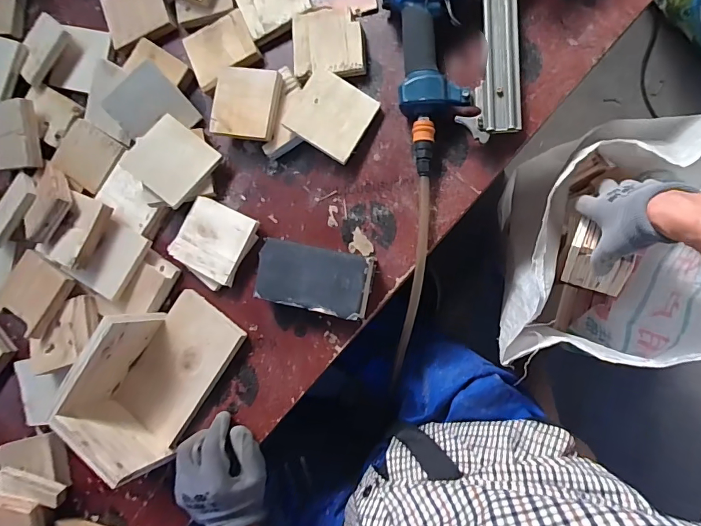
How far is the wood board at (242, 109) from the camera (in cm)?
55.5
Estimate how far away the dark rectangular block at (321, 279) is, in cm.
53.3
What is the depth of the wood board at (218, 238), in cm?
56.1
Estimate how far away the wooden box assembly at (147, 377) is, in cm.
52.5
